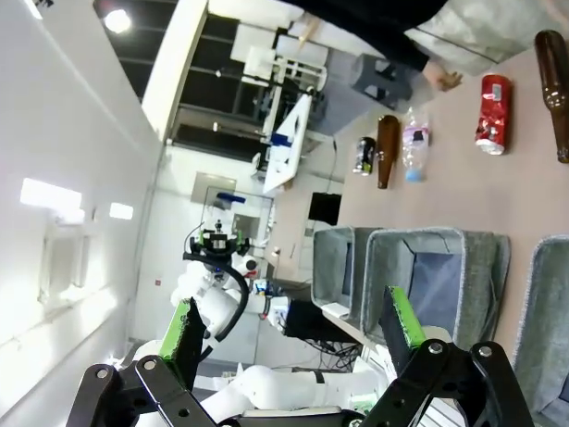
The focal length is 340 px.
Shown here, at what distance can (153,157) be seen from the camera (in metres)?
4.707

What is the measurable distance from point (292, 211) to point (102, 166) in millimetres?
2068

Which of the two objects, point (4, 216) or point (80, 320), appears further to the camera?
point (80, 320)

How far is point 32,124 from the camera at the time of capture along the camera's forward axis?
1.742 m

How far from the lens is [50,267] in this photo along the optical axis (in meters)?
2.225

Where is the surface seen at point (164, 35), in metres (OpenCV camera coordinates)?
(-1.983, -2.960, 4.834)

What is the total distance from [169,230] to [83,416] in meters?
5.428

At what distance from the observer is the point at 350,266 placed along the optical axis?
970mm

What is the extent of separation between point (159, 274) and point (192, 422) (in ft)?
18.062

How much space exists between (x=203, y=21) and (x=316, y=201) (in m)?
4.848

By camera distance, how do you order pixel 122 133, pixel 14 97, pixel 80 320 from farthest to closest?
pixel 122 133, pixel 80 320, pixel 14 97

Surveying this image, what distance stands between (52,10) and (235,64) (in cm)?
413.7

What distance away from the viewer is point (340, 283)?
1.001 meters

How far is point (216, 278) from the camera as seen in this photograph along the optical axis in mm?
929

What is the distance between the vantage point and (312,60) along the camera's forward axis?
444.5cm

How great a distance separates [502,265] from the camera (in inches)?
16.50

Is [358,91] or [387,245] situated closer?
[387,245]

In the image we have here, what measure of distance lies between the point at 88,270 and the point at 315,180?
7.897ft

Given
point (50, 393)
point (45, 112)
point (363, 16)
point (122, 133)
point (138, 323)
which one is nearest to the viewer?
point (363, 16)

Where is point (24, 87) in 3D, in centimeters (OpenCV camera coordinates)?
(-160.6, -79.2, 154.4)

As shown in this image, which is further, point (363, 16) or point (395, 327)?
point (363, 16)

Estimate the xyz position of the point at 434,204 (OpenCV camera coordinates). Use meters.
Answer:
(0.303, -0.020, 0.639)

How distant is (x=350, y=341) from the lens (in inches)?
73.46
